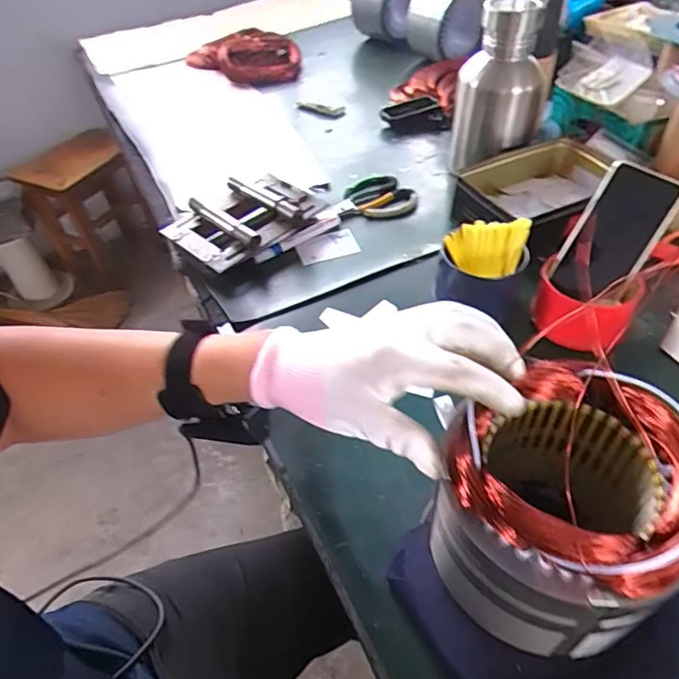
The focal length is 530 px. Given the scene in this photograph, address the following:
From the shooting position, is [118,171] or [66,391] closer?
[66,391]

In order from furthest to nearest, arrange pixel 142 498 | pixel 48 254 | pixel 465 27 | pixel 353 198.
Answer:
1. pixel 48 254
2. pixel 142 498
3. pixel 465 27
4. pixel 353 198

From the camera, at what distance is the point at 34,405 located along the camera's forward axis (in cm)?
40.4

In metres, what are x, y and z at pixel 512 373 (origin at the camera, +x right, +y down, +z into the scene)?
(0.110, 0.022, 0.334)

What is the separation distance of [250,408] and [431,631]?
0.217 meters

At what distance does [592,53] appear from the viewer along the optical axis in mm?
924

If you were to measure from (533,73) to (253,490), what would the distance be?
1072 mm

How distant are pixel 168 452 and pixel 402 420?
1.294 metres

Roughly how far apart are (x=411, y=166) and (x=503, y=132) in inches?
6.49

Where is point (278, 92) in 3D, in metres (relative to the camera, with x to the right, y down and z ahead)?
(-0.134, -0.545, 1.159)

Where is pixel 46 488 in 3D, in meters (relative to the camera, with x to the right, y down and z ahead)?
(-0.780, 0.397, 1.402)

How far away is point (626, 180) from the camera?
58.4 centimetres

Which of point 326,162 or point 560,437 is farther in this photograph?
point 326,162

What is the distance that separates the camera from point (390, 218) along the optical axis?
0.796 metres

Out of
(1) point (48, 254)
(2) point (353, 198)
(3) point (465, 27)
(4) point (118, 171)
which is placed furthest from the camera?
(1) point (48, 254)

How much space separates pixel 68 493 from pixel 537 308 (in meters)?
1.295

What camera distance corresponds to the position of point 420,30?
122.2cm

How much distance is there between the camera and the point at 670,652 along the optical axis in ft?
1.190

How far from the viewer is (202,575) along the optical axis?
617 mm

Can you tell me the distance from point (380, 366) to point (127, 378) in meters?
0.191

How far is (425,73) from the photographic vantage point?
3.560 feet

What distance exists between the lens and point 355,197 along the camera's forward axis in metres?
0.821

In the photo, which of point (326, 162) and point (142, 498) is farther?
point (142, 498)
